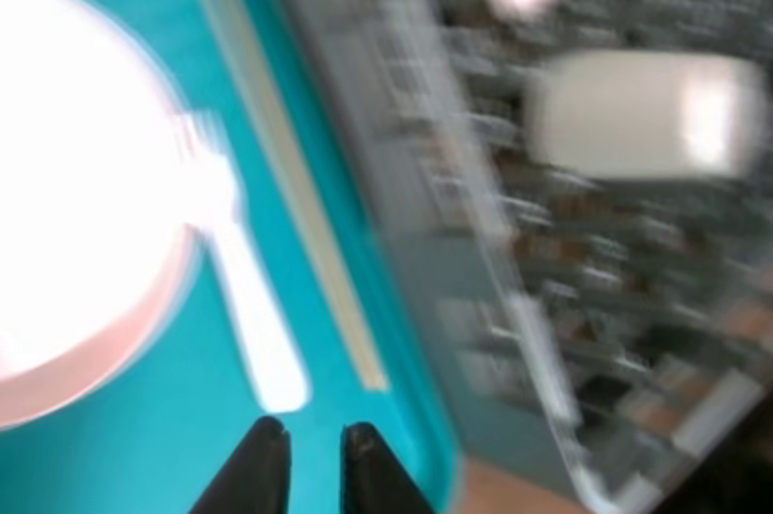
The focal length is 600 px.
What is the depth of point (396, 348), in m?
0.341
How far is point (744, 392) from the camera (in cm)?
33.1
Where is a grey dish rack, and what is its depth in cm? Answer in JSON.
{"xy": [570, 278], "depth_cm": 38.2}
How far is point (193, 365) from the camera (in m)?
0.296
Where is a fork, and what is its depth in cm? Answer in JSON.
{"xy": [213, 193], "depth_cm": 29.3}
